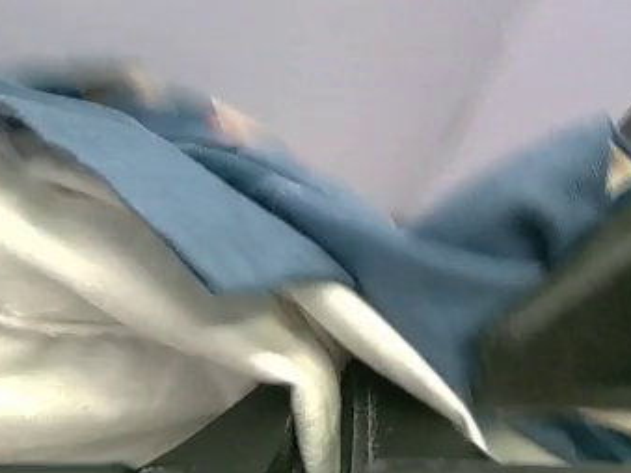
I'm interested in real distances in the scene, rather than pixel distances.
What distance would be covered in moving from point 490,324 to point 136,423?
0.212 feet

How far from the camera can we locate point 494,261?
10.1 cm

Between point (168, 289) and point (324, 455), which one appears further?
point (168, 289)

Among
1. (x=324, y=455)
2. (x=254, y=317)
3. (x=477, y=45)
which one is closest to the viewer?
(x=324, y=455)

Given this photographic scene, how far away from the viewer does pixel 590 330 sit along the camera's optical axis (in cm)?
10.1

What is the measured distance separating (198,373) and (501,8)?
90.7 cm

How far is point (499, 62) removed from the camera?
98.1cm

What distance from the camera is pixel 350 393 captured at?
10.2cm

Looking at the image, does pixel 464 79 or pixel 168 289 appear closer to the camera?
pixel 168 289

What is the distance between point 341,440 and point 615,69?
0.881m

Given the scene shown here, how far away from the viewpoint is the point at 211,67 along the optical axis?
71.9 centimetres

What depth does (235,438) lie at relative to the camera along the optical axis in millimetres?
86

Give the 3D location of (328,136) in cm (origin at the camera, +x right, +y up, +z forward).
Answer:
(1.7, 12.1, 89.5)

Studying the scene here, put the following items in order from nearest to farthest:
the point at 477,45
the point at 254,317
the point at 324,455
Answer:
1. the point at 324,455
2. the point at 254,317
3. the point at 477,45

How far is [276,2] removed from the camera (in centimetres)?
71.4

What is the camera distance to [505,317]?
100mm

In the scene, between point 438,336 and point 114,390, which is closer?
point 438,336

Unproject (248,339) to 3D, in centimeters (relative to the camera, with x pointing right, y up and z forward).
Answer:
(-1.0, -1.6, 11.2)

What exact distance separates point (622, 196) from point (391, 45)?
2.581 feet

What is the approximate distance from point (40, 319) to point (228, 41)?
2.008ft

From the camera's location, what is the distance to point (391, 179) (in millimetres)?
1043

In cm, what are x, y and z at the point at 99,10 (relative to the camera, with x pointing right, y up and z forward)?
(-17.5, 18.4, 61.3)
